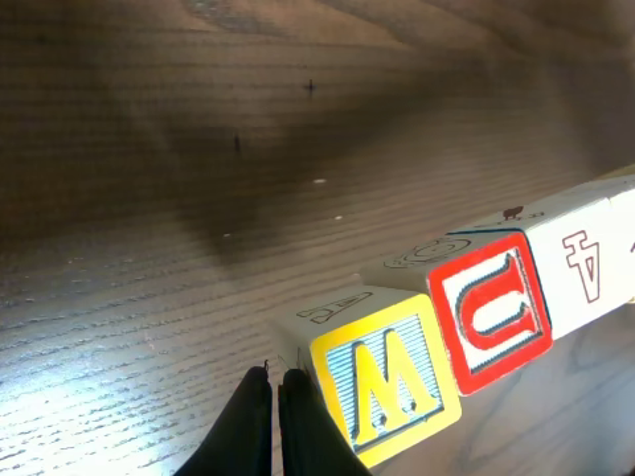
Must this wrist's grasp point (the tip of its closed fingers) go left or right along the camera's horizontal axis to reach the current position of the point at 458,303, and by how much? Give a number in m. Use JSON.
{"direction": "right", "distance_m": 0.042}

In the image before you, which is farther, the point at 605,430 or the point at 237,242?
the point at 605,430

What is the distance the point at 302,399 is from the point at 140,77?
0.106 metres

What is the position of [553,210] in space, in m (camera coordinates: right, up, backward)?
(0.065, 0.007, -0.124)

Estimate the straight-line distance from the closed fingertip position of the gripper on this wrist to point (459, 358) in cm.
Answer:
4.3

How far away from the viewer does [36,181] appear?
11.2cm

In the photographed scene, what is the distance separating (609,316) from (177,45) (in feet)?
1.328

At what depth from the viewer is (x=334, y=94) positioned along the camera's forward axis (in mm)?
174

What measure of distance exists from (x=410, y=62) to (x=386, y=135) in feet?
0.120

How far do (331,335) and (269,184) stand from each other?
8.3 centimetres

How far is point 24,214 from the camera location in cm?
11.1

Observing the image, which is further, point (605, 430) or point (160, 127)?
point (605, 430)

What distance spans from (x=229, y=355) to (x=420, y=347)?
8.3cm

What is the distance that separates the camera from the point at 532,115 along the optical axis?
27.1 centimetres

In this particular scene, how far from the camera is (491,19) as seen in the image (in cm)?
23.5

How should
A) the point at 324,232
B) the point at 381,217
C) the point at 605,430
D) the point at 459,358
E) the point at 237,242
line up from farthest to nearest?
the point at 605,430 > the point at 381,217 > the point at 324,232 > the point at 237,242 > the point at 459,358

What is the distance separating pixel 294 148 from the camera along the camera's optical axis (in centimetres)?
16.5

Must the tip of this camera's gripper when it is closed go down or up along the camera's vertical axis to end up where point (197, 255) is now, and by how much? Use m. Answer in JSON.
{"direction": "up", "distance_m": 0.028}

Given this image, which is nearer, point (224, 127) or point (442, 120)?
point (224, 127)

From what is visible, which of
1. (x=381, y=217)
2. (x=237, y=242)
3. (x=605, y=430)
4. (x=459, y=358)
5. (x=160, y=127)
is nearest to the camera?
(x=459, y=358)

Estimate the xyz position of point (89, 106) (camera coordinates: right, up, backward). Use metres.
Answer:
(-0.066, 0.038, -0.118)

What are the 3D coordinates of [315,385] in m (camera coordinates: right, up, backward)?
(-0.001, -0.030, -0.087)

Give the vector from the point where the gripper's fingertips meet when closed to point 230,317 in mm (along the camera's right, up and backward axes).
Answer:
(-22, 5, -60)

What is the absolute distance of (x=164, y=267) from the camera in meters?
0.137

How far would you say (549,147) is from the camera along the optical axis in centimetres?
29.0

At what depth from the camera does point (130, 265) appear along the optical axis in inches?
5.12
